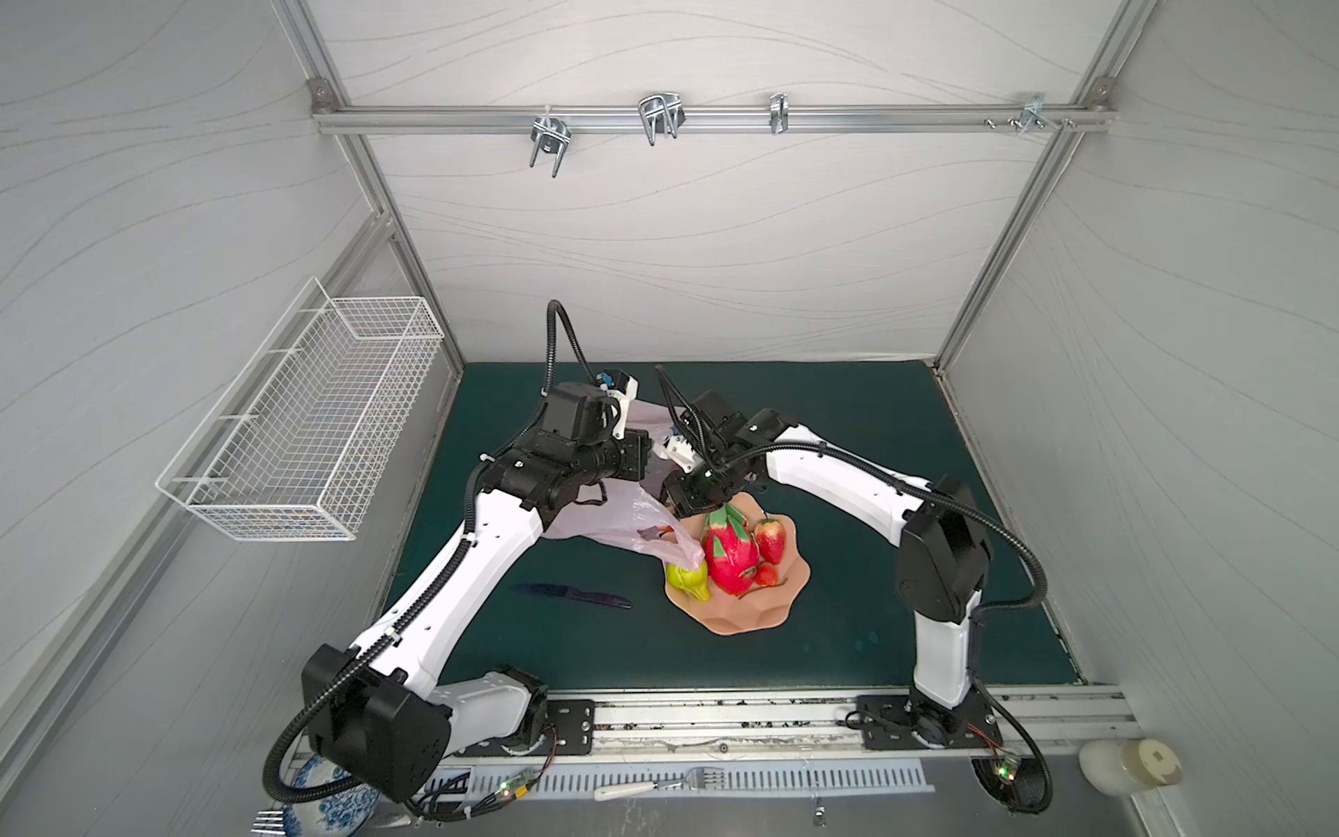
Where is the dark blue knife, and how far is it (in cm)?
(588, 598), 88.7 cm
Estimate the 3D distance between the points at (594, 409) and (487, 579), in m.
0.212
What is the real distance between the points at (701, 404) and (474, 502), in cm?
32.3
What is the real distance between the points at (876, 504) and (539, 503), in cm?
34.8
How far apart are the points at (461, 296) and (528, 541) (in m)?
0.798
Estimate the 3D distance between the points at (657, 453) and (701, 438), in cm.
13.9
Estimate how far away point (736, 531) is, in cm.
85.6
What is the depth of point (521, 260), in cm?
104.7
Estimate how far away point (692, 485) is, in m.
0.753
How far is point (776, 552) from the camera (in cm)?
87.6
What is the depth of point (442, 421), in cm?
117.9
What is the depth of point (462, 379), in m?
1.227
